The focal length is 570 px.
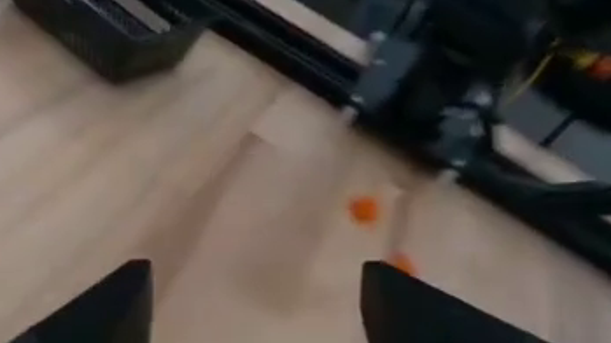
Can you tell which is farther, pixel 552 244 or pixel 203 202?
pixel 552 244

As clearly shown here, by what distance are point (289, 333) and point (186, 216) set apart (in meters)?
0.098

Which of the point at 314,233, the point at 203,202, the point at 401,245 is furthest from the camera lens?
the point at 401,245

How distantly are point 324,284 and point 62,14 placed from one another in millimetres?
273

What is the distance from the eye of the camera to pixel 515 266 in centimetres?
50.2

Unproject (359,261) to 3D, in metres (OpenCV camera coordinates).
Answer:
(0.037, 0.064, 0.409)

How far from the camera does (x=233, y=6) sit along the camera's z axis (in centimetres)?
58.6

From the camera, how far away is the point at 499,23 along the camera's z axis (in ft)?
1.596

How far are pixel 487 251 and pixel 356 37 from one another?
12.82 inches

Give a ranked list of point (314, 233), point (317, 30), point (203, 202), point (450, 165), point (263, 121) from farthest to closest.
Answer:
point (317, 30), point (450, 165), point (263, 121), point (314, 233), point (203, 202)

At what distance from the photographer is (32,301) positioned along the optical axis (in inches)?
10.33

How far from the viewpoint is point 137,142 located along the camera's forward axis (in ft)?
1.269

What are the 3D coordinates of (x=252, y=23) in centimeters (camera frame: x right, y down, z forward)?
(-5.5, -14.9, 57.9)

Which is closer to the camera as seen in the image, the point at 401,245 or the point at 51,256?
the point at 51,256

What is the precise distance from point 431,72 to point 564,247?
0.676 ft

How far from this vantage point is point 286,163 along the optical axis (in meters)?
0.454

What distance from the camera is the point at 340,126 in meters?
0.538

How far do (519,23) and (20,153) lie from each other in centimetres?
38.9

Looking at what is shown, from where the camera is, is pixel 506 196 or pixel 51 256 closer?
pixel 51 256

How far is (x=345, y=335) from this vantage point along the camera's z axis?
350 millimetres

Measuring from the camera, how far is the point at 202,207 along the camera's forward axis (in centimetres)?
37.1

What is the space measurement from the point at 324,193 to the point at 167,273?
0.166m

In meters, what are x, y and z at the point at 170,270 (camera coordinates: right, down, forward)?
(-0.078, 0.057, 0.319)
